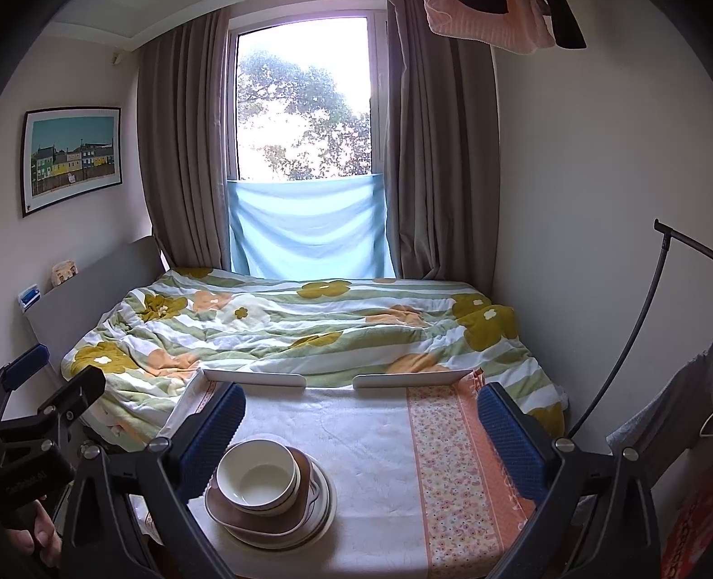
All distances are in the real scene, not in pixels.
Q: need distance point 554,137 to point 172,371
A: Around 169.6 centimeters, point to point.
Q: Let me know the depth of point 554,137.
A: It's about 75.2 centimeters away.
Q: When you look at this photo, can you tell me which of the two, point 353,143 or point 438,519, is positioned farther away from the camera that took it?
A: That's point 353,143.
